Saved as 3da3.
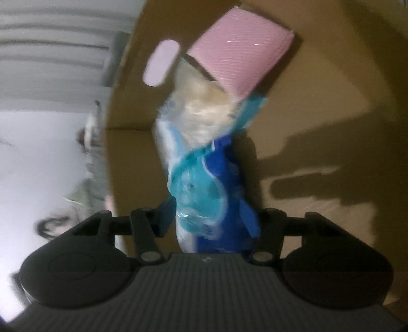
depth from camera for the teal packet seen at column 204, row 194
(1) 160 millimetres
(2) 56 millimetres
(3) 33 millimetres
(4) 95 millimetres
1
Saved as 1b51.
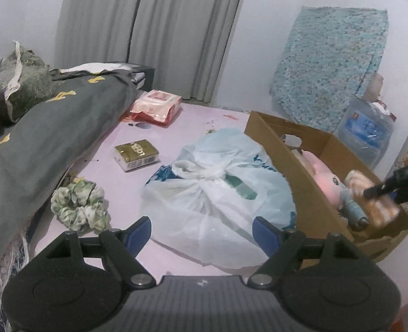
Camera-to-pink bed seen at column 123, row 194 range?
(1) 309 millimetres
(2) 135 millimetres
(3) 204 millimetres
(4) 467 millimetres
1
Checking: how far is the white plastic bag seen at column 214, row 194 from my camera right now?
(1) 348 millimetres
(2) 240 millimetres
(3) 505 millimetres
2
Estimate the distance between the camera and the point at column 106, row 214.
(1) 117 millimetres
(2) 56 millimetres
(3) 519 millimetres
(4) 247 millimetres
4
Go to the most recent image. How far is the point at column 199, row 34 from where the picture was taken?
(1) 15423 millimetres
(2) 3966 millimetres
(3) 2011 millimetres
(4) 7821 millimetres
3
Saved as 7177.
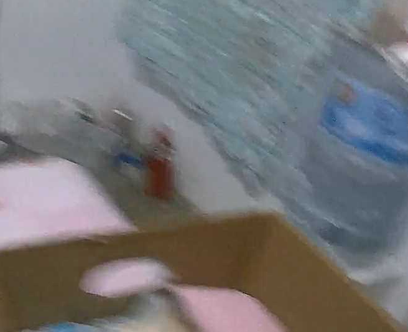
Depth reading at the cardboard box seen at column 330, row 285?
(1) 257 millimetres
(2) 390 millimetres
2
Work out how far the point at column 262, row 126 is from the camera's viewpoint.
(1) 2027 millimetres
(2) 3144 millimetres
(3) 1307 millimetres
3
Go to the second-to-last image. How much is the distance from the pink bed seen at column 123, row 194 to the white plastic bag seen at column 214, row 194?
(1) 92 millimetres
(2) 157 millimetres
2
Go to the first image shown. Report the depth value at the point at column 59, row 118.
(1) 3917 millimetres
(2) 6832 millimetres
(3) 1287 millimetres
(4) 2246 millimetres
4
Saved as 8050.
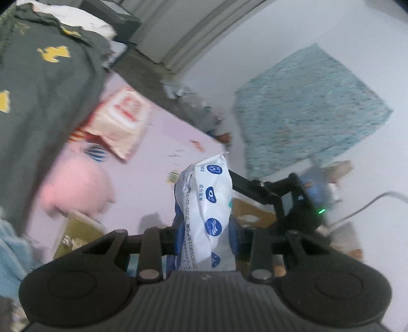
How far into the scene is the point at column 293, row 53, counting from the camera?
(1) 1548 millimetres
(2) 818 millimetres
1
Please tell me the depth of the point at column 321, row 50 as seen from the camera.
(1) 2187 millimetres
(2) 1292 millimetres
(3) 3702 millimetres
2
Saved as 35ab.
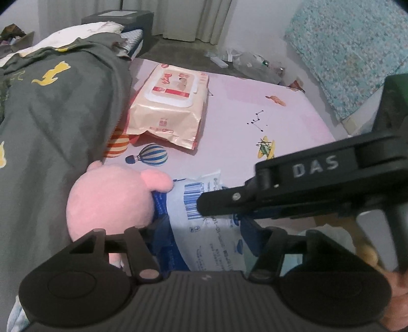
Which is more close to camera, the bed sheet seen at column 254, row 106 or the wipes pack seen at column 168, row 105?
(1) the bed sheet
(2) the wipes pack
2
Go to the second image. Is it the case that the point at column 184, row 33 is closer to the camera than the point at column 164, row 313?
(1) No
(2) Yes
1
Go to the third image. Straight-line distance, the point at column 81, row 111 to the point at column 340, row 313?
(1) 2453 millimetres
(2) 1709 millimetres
2
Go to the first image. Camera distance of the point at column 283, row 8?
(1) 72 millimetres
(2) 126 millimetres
2
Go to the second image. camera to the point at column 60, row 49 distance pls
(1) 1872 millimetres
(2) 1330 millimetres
1
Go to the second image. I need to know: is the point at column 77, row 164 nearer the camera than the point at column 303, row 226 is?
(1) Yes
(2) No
2
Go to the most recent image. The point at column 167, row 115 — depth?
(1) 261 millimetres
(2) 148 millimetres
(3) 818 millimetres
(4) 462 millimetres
1
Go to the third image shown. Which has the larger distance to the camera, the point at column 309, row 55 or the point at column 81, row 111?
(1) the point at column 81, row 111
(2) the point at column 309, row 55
1
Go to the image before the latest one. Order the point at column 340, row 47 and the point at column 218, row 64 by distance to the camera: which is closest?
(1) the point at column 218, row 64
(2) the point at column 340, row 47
2
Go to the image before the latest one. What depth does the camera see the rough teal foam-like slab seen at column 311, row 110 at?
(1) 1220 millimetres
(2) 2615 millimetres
1
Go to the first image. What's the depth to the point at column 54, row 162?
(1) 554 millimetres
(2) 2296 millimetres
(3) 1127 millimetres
2
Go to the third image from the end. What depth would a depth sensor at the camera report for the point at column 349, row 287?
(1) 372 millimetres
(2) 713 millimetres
1
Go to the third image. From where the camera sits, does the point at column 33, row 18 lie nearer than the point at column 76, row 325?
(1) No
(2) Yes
1
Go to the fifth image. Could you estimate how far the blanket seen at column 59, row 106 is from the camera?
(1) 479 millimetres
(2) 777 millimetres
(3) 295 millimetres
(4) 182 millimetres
4
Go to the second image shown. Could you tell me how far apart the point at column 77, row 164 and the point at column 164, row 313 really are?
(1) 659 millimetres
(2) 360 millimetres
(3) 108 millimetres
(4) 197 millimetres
2
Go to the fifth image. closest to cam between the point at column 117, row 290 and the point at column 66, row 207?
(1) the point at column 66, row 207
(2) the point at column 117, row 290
2
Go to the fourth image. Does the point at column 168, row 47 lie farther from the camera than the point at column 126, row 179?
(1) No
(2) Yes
2
